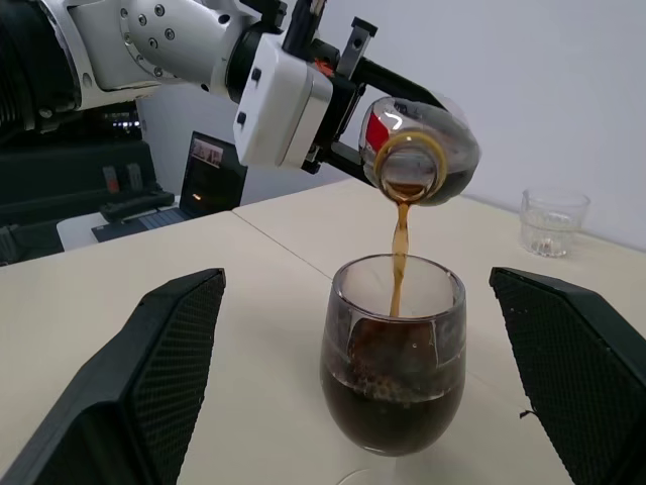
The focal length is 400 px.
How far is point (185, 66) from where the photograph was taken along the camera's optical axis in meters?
0.22

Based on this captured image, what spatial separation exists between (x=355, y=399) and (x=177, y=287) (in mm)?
127

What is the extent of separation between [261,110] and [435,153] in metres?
0.07

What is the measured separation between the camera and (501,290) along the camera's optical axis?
98 mm

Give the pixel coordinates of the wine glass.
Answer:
[394, 354]

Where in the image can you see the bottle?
[419, 152]

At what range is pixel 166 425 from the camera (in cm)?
6.5

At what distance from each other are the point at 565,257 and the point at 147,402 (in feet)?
2.01

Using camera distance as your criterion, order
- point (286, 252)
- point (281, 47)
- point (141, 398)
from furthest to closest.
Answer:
point (286, 252) > point (281, 47) > point (141, 398)

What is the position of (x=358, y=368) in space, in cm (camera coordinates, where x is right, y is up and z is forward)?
(1.8, -5.6, 17.9)

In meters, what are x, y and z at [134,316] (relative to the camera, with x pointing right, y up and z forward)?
(-0.033, -0.013, 0.070)

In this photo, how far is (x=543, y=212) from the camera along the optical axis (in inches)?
21.11

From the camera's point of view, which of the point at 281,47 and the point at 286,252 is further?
the point at 286,252

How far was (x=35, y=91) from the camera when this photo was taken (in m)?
0.21

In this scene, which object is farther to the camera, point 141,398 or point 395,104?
point 395,104

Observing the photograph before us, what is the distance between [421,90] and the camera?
0.640 feet

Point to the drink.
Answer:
(399,254)

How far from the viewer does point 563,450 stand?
7.2 centimetres

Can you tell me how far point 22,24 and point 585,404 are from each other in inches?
10.61

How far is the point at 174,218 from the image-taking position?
100.7cm
